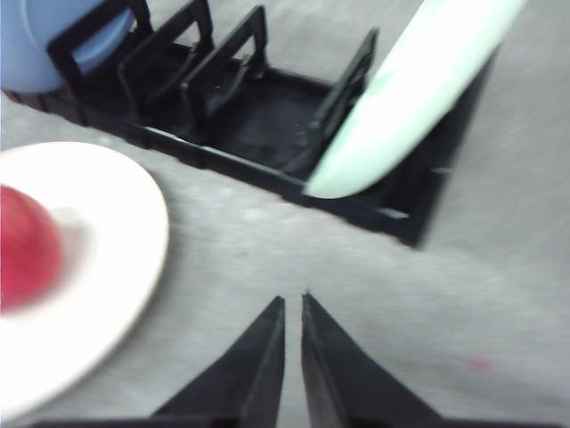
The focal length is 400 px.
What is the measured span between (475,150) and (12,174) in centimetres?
35.3

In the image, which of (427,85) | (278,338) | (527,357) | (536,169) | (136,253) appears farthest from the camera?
(536,169)

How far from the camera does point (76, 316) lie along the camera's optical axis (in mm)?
248

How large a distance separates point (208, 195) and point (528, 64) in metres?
0.30

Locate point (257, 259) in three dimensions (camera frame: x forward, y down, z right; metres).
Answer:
(0.269, 0.031, -0.023)

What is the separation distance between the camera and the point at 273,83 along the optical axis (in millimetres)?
352

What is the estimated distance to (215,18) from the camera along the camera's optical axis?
1.435ft

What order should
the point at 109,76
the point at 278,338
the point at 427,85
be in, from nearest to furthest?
the point at 278,338 < the point at 427,85 < the point at 109,76

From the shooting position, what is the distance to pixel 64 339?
239 mm

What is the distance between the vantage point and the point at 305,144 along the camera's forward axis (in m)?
0.31

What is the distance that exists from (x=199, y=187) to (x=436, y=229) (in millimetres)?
174

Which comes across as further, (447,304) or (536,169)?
(536,169)

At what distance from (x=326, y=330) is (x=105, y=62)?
1.147 feet

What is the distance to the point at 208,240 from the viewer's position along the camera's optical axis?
28.0 cm

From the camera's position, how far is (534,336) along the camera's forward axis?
229 mm

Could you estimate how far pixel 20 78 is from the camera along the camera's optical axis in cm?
30.3

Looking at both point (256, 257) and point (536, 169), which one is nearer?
point (256, 257)

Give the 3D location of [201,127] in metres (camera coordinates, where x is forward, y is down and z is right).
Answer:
(0.293, -0.062, -0.066)

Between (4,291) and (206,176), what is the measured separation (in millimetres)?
147

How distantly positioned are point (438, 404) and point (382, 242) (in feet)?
0.33

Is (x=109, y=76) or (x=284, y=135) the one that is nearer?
(x=284, y=135)

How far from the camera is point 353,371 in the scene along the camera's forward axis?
0.08m

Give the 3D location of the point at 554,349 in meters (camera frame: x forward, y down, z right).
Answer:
(0.224, 0.076, 0.145)
